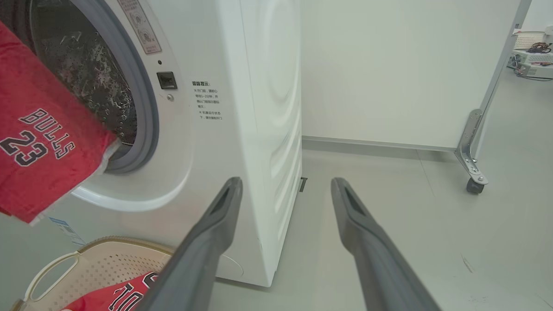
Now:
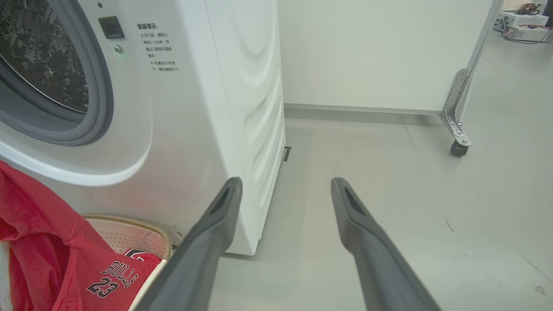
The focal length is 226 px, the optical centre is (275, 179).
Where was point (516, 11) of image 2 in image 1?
[527, 50]
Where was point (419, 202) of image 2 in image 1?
[436, 239]
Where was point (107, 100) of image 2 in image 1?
[153, 137]
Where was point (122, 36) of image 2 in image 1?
[175, 88]
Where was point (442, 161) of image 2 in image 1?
[459, 198]
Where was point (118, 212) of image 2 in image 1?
[146, 235]
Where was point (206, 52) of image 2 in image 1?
[245, 103]
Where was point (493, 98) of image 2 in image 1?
[509, 135]
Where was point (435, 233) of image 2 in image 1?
[453, 272]
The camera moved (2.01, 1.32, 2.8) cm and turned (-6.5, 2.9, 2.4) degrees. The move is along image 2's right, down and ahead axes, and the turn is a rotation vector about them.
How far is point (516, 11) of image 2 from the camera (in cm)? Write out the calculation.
Match in image 1: (527, 50)
Lens distortion: too large to triangulate
Depth: about 209.3 cm
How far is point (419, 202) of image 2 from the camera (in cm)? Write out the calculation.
Match in image 1: (436, 239)
Lens distortion: small
Without the rotation = (436, 239) rotated by (6.5, -2.9, -2.4) degrees = (418, 205)
Shift in y = 205 - 202 = 3 px, too small to triangulate
Depth: about 63.1 cm
